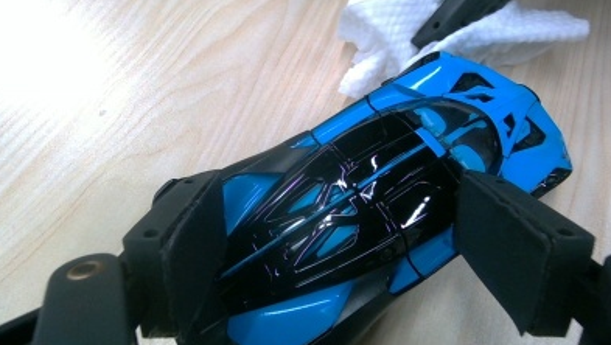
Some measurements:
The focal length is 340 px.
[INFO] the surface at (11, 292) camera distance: 122 mm
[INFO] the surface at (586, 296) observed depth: 58 mm
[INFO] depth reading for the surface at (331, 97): 154 mm
